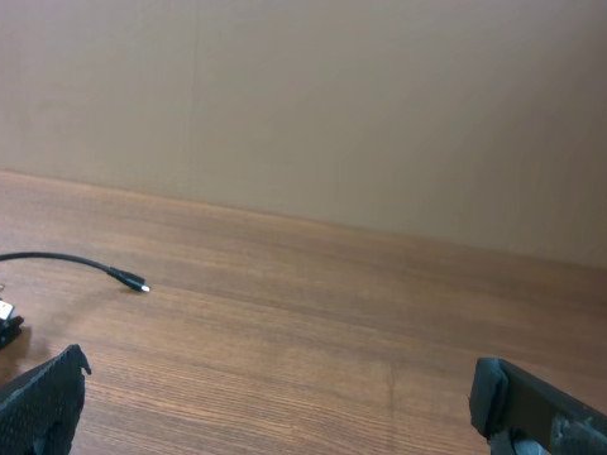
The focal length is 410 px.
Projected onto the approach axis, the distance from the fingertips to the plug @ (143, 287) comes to 288mm.
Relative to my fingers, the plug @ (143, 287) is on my left.
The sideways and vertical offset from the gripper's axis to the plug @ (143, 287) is 148mm to the left and 163mm down.
